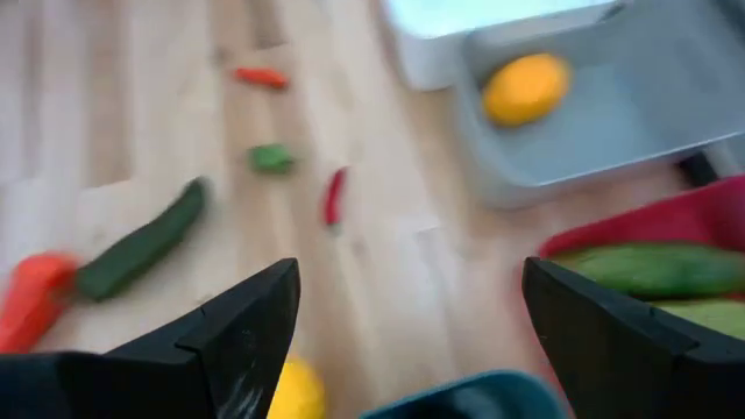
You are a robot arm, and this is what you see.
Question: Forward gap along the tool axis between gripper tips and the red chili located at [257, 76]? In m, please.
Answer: 0.302m.

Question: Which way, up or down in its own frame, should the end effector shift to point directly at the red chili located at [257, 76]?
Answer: Up.

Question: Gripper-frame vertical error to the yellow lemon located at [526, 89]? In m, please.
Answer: Up: 0.041m.

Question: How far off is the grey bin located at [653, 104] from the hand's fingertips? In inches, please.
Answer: 14.2in.

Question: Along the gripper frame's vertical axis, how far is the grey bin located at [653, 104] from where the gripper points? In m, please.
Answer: Up: 0.027m.

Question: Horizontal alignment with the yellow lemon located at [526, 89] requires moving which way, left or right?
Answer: Right.

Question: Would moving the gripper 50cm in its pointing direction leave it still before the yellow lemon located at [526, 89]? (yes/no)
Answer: No.

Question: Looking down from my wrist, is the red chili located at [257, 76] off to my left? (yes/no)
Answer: Yes.

